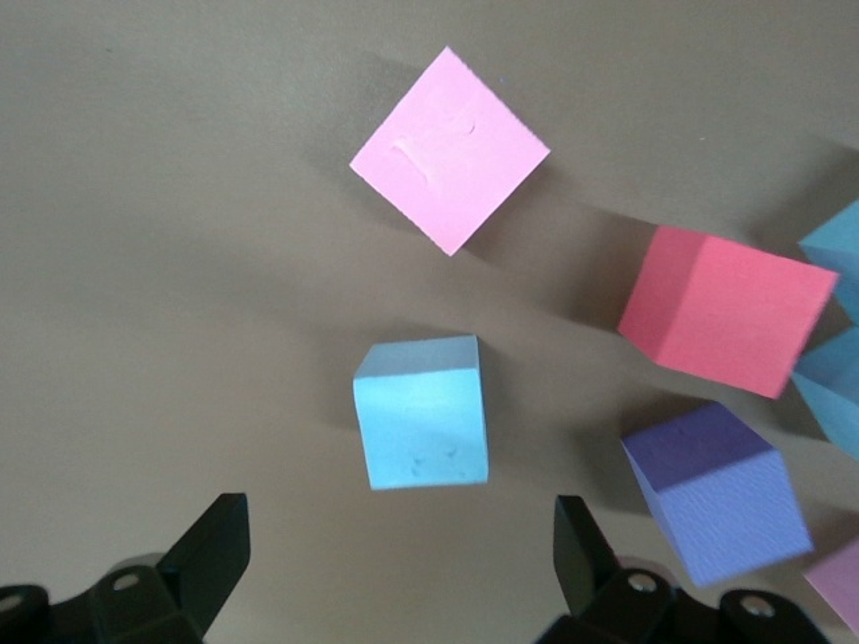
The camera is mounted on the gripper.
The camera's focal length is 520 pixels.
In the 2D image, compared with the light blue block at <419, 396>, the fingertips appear lower.
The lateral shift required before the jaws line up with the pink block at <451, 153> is 18 millimetres right.
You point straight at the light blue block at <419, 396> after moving 3 millimetres right and 22 millimetres up.
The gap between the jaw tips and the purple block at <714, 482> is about 171 millimetres.
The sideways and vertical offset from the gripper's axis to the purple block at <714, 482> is 147 millimetres right and 21 millimetres down.
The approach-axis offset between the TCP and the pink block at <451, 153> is 66 millimetres.
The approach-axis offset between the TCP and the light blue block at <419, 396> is 85 millimetres.
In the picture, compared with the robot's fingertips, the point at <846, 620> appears lower.
